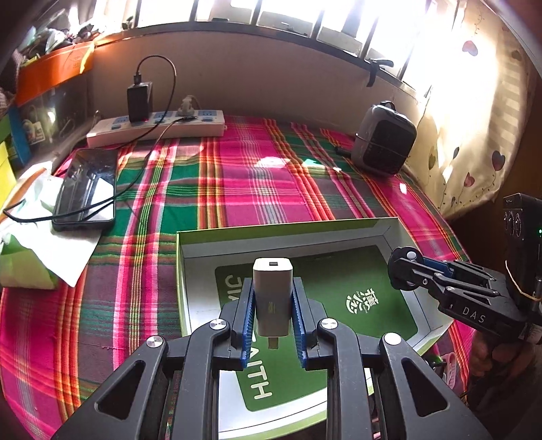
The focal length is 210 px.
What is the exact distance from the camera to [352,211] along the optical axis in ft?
0.89

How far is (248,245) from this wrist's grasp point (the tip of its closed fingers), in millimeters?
54

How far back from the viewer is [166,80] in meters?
0.33

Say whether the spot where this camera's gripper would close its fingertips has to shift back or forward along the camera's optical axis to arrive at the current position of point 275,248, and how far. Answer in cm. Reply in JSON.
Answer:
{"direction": "forward", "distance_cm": 5.9}

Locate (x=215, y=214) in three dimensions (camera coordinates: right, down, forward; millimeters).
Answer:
(-56, -16, 208)

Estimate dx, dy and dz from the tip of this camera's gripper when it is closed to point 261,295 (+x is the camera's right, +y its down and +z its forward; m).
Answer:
(-0.004, -0.004, -0.035)

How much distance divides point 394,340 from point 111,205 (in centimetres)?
24.9

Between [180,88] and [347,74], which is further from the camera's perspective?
[347,74]

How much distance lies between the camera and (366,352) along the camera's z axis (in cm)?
6.2

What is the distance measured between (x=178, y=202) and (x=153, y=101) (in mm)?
349

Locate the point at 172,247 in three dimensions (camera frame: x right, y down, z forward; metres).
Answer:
(-0.086, 0.016, 0.171)

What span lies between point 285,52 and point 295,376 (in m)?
0.55

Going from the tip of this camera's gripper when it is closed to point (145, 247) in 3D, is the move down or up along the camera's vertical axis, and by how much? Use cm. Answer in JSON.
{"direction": "up", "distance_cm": 1.9}

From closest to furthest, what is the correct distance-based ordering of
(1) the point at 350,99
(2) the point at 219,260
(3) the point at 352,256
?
(2) the point at 219,260 < (3) the point at 352,256 < (1) the point at 350,99

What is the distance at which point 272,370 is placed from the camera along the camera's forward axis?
0.12 meters

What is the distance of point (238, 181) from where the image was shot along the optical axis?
9.83 inches

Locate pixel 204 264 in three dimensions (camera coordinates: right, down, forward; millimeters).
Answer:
(-56, 29, 168)

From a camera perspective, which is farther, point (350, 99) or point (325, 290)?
point (350, 99)

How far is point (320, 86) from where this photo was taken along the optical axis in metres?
0.41

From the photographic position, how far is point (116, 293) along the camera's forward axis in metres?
0.13

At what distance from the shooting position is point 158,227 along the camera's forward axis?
178 millimetres

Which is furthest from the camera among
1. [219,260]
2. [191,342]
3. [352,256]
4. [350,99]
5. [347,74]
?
[350,99]

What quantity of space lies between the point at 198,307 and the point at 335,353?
114mm

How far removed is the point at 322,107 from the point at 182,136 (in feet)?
1.15

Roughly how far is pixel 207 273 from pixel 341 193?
0.22 metres

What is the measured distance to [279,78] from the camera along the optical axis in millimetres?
383

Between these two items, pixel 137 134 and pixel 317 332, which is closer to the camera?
pixel 317 332
